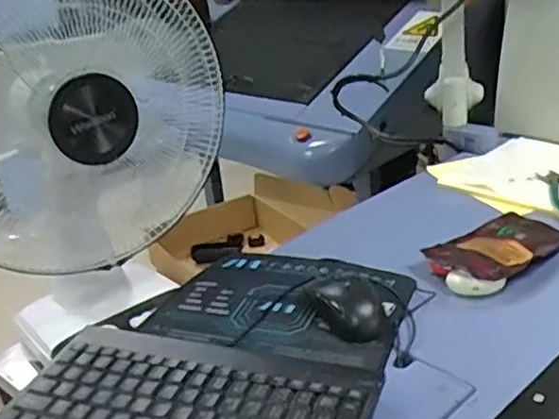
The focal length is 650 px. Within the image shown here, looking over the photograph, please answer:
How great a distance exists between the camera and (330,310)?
653 mm

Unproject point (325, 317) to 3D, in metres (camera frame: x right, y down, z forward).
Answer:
(0.046, 0.109, 0.657)

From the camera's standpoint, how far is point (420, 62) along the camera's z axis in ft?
5.45

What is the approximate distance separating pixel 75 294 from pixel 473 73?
761 millimetres

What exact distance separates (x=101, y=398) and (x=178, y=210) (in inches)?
23.93

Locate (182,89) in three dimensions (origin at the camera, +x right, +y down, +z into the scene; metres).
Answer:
(-0.149, -0.186, 1.013)

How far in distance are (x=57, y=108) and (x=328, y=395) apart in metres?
0.56

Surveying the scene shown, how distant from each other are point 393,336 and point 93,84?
53.5cm

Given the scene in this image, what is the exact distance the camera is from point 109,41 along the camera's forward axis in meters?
0.92

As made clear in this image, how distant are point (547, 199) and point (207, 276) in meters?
0.46

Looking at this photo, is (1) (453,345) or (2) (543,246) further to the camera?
(2) (543,246)

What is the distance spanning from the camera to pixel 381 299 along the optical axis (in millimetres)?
637

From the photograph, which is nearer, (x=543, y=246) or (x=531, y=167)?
(x=543, y=246)

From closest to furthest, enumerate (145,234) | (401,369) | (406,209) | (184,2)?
(401,369) → (406,209) → (184,2) → (145,234)

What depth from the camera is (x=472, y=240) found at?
79.5 centimetres

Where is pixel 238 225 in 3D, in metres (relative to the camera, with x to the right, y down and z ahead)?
(-0.091, 0.035, 1.452)

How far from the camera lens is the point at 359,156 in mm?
1627

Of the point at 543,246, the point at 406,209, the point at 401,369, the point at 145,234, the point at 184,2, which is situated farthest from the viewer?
the point at 145,234

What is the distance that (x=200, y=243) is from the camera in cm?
140.8

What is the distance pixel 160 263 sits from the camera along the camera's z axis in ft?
4.48

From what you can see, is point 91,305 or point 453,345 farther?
point 91,305

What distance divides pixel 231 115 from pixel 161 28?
0.82m

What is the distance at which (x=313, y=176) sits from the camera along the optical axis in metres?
1.72
